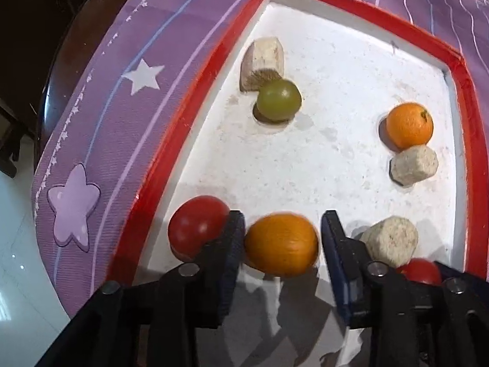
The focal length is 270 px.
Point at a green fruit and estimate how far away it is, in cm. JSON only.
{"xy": [278, 102], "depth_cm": 15.7}
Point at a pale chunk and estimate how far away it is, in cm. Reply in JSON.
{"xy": [263, 60], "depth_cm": 15.9}
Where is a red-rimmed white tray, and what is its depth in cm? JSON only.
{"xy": [283, 353], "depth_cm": 11.4}
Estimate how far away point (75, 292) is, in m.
0.117
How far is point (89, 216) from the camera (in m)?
0.135
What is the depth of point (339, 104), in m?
0.186
